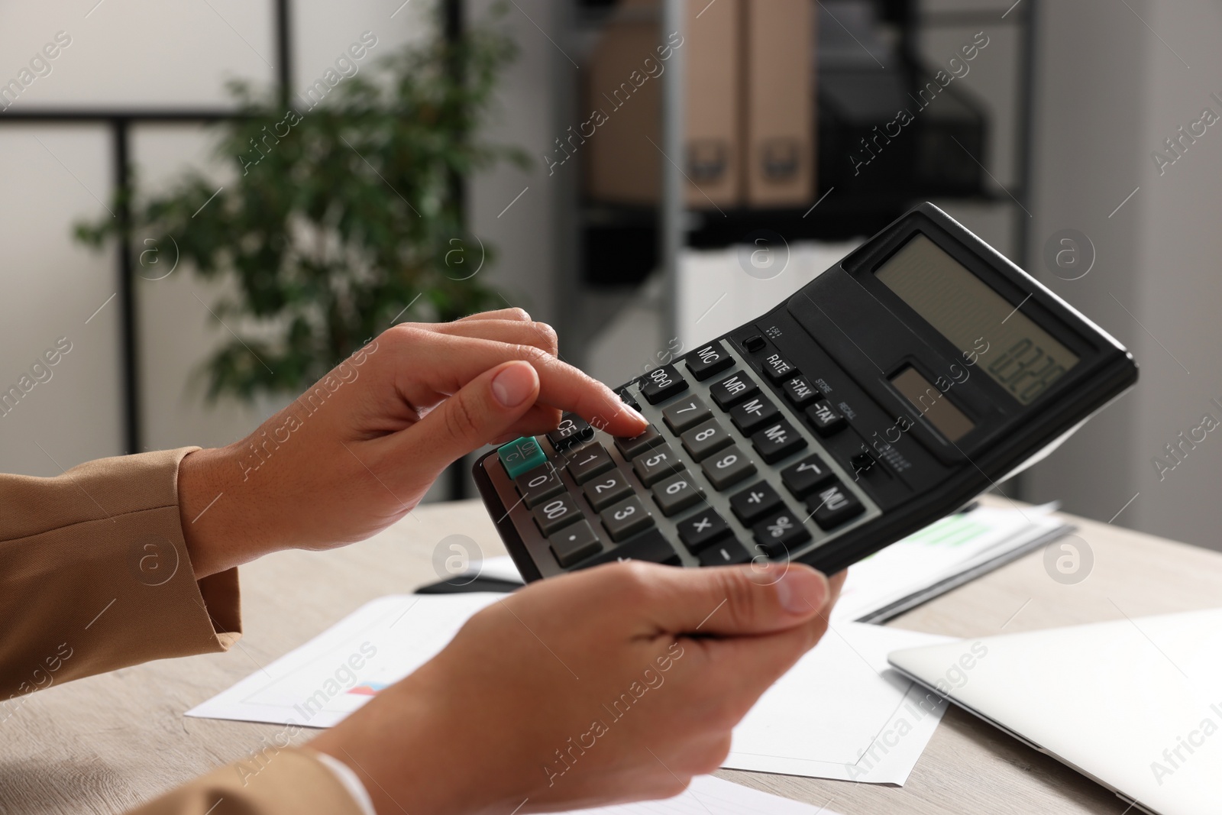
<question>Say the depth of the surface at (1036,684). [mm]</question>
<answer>The surface at (1036,684) sits about 463 millimeters away.</answer>
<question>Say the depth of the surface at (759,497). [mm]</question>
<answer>The surface at (759,497) sits about 418 millimeters away.</answer>
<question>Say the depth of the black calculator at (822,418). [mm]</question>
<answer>The black calculator at (822,418) sits about 436 millimeters away.</answer>
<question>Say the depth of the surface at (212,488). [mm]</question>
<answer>The surface at (212,488) sits about 493 millimeters away.</answer>
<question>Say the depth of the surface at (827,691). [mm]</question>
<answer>The surface at (827,691) sits about 488 millimeters away.</answer>
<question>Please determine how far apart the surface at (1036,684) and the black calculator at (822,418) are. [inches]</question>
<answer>That's roughly 4.2 inches.</answer>
